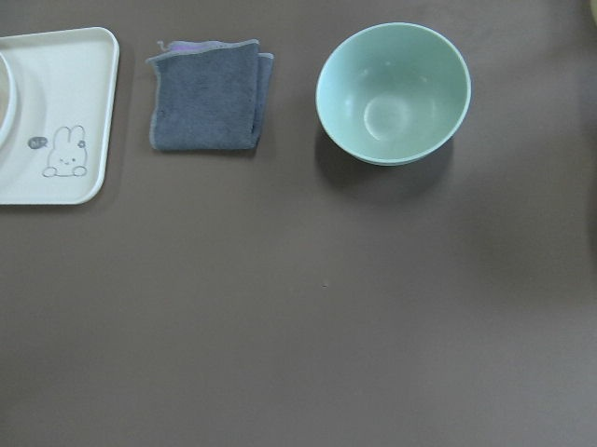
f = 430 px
The camera sees pixel (325, 329) at a depth of 41 centimetres.
distance from pixel (496, 429) to pixel (521, 245) is roughly 16 centimetres
Looking at pixel (496, 429) and pixel (286, 107), what sits nearer the lens is pixel (496, 429).
Pixel (510, 281) appears at a camera distance of 38 centimetres.
